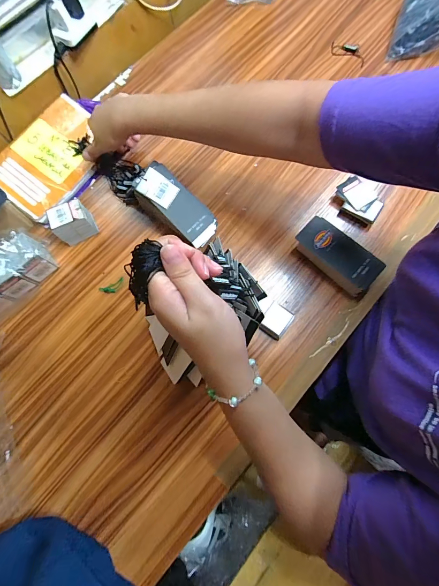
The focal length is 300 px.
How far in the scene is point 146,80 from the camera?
0.563 meters

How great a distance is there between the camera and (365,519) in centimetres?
25.2

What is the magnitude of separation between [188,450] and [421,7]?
825 mm

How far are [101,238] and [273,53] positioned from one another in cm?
48.2

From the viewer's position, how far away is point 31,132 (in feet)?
1.672

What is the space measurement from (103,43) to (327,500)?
29.54 inches

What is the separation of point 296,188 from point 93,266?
347 millimetres

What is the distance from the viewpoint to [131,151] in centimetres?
52.0

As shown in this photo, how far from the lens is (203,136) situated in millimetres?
365

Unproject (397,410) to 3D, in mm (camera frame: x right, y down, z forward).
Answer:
(157, 103, 262)

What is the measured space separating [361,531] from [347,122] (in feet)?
1.161

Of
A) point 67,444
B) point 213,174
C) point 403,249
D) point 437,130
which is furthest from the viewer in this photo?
point 213,174

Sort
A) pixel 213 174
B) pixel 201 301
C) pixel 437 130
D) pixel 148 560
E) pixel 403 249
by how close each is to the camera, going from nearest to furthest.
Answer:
pixel 201 301
pixel 437 130
pixel 148 560
pixel 403 249
pixel 213 174

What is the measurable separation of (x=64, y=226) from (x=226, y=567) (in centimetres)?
54.1

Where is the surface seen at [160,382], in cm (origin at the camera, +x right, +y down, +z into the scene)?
(-8.2, 12.4, 41.3)

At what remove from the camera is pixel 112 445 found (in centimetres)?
39.5

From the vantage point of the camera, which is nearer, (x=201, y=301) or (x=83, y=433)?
(x=201, y=301)

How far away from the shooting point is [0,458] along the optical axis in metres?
0.382

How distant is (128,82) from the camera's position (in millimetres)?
566

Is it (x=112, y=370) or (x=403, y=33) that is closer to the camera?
(x=112, y=370)

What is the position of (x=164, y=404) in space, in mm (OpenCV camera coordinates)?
(-76, 153, 408)

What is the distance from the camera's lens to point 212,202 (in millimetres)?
487

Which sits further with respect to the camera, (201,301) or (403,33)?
(403,33)
